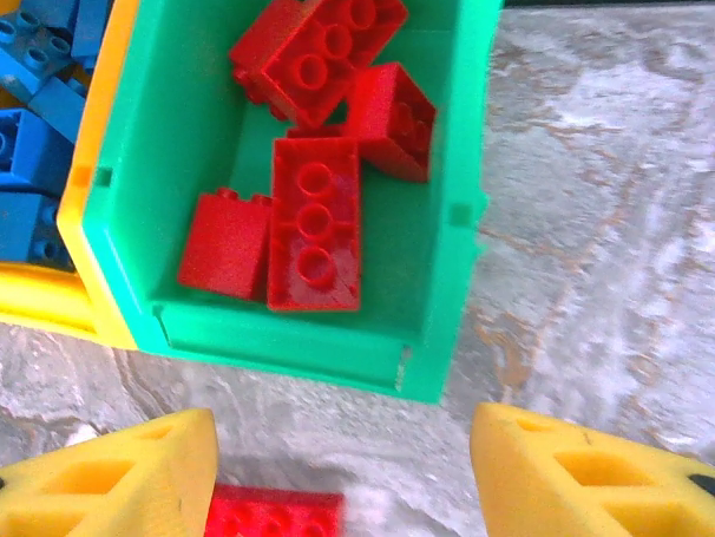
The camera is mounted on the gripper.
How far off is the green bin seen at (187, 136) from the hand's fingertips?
about 14 cm

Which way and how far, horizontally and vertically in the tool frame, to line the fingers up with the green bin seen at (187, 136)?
6 cm left, 4 cm up

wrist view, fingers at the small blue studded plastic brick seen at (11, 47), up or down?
up

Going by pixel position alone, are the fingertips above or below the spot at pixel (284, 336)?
below

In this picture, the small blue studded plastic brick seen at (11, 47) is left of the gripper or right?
left

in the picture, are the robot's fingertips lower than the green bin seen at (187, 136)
yes

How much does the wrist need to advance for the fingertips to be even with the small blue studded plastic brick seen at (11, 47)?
about 16 cm

